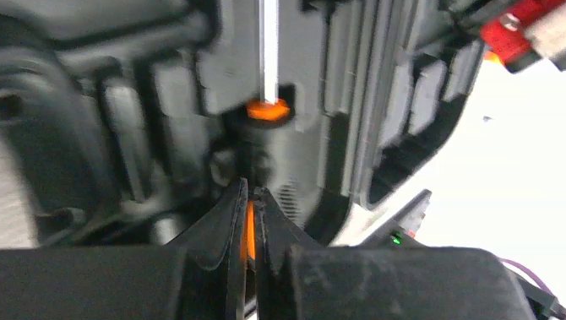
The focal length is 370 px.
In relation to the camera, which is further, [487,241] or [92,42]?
[487,241]

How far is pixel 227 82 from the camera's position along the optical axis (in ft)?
0.38

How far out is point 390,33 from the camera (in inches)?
6.54

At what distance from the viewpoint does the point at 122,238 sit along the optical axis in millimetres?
127

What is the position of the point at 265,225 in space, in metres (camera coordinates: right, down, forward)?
(-0.005, 0.017, 0.097)

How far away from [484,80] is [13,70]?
47.3 cm

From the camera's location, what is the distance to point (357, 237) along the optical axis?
349 mm

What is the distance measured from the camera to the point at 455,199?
24.55 inches

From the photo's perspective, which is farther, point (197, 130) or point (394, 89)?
point (394, 89)

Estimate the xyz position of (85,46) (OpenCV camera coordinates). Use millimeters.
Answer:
(-48, -28, 84)

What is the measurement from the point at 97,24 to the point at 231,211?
6.2 centimetres

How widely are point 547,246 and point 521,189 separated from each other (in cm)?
10.0

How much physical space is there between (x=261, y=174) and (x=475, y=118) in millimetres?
425

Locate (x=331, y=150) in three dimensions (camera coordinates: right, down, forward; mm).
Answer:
(25, -5, 195)

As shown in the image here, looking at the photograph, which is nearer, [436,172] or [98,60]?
[98,60]

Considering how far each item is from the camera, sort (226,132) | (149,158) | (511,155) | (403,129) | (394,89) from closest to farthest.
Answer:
(149,158) → (226,132) → (394,89) → (403,129) → (511,155)

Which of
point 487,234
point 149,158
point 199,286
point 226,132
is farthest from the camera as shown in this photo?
point 487,234

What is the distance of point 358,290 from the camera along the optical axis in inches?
1.31

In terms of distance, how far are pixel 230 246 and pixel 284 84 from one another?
0.07 meters

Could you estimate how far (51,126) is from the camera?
0.243 ft

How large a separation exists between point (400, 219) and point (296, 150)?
0.27 meters

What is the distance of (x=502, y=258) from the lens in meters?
0.65

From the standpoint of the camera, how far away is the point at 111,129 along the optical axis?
9.2 cm
